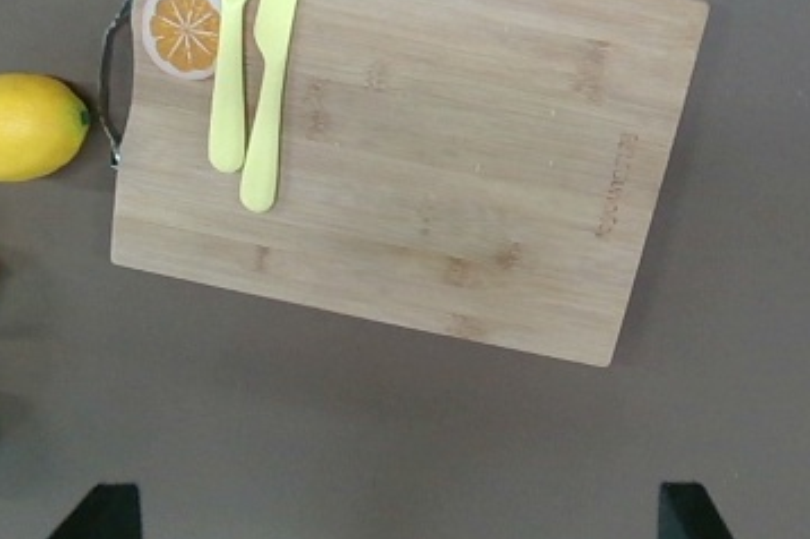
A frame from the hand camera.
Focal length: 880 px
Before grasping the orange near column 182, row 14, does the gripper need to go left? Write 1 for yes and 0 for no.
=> 1
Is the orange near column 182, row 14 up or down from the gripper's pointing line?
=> up
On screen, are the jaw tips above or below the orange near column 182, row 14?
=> below
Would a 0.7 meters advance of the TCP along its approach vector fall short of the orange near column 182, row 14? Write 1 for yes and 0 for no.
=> 0
